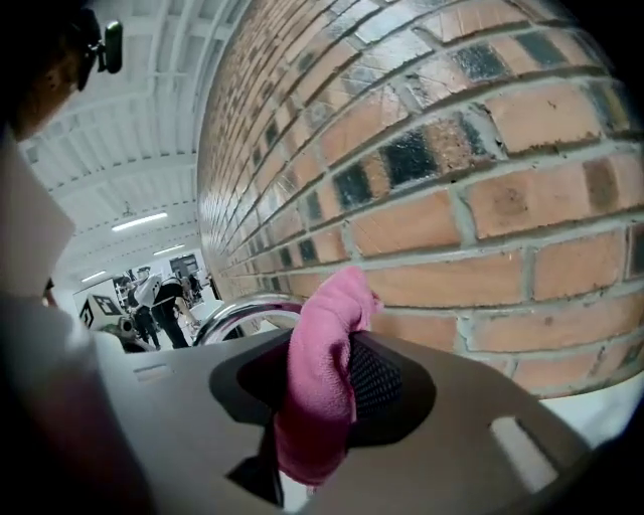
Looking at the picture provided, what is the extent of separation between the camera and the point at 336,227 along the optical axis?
7.71 inches

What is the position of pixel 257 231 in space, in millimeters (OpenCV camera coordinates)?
(-177, -61, 384)

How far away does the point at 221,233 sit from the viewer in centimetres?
78.1

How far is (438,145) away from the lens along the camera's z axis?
0.09m

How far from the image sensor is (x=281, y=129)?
0.702 ft

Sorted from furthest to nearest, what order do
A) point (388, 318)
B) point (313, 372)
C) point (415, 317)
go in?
point (388, 318)
point (415, 317)
point (313, 372)

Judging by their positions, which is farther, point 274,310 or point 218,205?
point 218,205

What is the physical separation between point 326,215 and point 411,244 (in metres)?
0.11

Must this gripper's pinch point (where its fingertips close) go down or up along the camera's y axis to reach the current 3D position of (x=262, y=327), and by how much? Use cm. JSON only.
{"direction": "down", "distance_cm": 24.2}

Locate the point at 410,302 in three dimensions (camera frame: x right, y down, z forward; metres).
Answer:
(0.095, 0.052, 0.151)

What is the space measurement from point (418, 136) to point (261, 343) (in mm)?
191

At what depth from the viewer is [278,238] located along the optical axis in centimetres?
31.1

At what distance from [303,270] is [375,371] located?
0.731 feet

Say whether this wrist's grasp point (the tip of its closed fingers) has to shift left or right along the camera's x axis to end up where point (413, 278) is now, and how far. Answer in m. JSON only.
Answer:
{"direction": "right", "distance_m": 0.098}

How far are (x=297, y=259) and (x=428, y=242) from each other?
214mm

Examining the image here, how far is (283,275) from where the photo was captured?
0.34 meters

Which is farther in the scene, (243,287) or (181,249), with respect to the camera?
(181,249)

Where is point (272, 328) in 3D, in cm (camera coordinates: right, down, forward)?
(-18.9, 26.9, 51.0)

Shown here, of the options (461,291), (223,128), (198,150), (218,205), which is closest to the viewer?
(461,291)

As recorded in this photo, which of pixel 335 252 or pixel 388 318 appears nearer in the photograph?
pixel 388 318

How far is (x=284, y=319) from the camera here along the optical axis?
42.5 centimetres

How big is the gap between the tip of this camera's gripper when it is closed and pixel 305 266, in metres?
0.17

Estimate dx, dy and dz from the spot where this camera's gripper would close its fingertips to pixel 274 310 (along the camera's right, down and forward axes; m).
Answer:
(-0.039, -0.001, 0.028)

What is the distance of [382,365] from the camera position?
5.9 cm

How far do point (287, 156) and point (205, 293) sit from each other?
359.9 centimetres

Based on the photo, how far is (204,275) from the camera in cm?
286.8
